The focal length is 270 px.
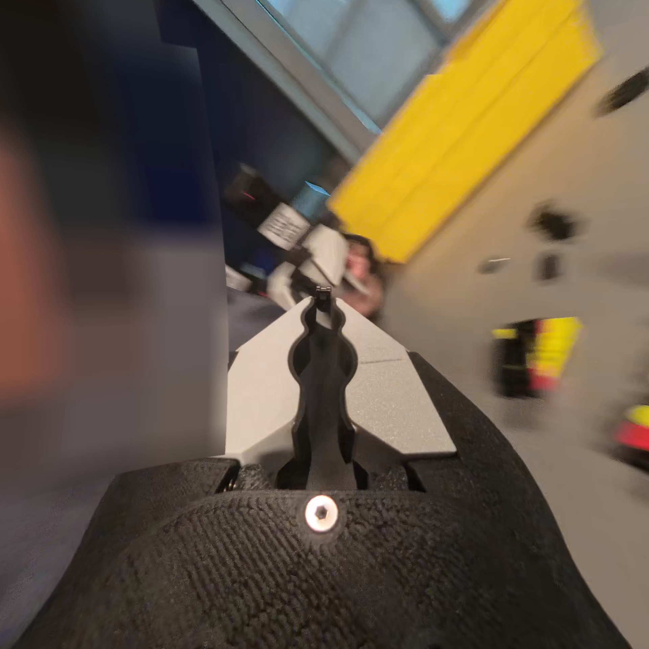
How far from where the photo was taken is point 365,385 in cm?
8.3

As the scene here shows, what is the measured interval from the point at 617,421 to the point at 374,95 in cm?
305.4

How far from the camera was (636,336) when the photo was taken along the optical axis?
11.6cm

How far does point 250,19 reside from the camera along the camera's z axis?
2.198 metres

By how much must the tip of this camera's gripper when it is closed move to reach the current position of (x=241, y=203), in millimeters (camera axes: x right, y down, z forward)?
(-79, -102, 109)

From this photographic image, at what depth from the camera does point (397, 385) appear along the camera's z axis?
0.270ft

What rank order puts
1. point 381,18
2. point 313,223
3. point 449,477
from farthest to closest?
point 381,18
point 313,223
point 449,477

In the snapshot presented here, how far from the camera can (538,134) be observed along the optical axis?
0.900 ft

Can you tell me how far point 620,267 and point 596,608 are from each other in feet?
0.525

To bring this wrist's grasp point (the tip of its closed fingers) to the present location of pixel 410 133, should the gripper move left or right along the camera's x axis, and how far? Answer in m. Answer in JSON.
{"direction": "right", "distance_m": 0.091}

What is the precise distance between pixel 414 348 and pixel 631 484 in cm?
14.3

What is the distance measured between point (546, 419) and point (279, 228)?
266 millimetres

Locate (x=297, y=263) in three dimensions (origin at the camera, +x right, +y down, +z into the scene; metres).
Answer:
(-0.025, -0.058, 0.258)

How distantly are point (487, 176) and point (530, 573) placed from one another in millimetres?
367

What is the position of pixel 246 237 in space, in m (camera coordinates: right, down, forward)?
(-0.422, -0.470, 1.475)

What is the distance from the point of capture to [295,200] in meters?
1.523

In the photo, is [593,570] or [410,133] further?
[410,133]

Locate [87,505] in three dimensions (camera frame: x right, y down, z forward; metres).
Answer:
(-0.161, 0.123, 0.185)

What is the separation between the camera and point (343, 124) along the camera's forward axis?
8.271ft

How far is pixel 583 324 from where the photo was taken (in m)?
0.136

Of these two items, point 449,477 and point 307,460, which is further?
point 307,460

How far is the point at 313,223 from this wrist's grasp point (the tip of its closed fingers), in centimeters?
15.9

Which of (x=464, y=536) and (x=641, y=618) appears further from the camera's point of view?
(x=641, y=618)

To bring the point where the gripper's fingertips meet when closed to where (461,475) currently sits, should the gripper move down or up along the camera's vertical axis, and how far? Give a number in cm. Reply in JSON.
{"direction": "down", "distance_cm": 4.7}

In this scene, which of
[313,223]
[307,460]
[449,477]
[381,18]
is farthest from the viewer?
[381,18]

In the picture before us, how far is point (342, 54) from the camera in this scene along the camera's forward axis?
88.38 inches

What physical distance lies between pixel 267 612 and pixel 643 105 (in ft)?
1.095
